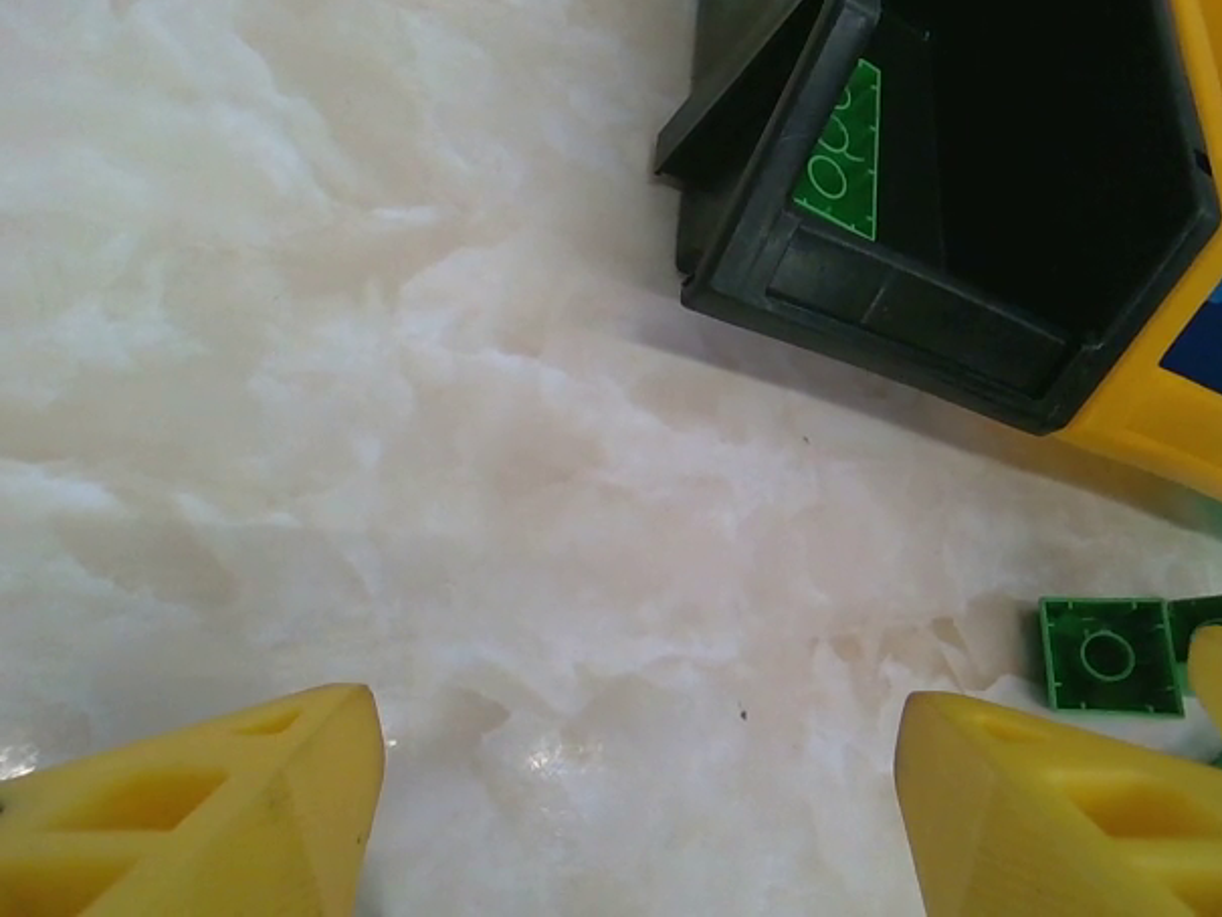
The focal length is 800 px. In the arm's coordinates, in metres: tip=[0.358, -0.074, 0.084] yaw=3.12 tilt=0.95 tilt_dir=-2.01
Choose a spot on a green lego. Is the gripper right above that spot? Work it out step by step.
Green lego: pixel (1111, 659)
Spot straight below the gripper: (457, 738)
Error right in the image ≈ 0.177 m
Error up in the image ≈ 0.023 m
Image right, in the arm's axes = (cos(yaw), sin(yaw)) = (cos(3.12), sin(3.12)) = (-1.000, 0.022)
Image up, in the arm's axes = (-sin(yaw), cos(yaw)) = (-0.022, -1.000)
Move = error right × image right + error up × image up = 0.177 × (-1.000, 0.022) + 0.023 × (-0.022, -1.000) = (-0.178, -0.019) m
Target = tip + move = (0.358, -0.074) + (-0.178, -0.019) = (0.180, -0.093) m
Distance to move = √((-0.178)² + (-0.019)²) = 0.179 m
Lined up (within 0.02 m)? 0.179 ≥ 0.02, so no
